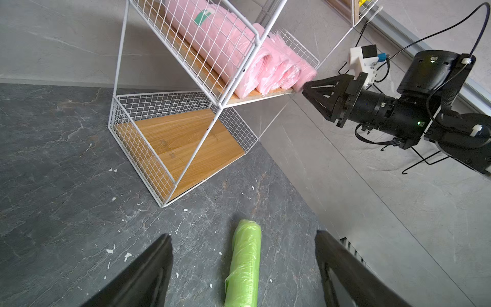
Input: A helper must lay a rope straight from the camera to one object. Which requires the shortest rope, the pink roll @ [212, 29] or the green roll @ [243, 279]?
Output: The pink roll
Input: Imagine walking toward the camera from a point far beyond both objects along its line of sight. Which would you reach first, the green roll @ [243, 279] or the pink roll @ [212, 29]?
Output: The green roll
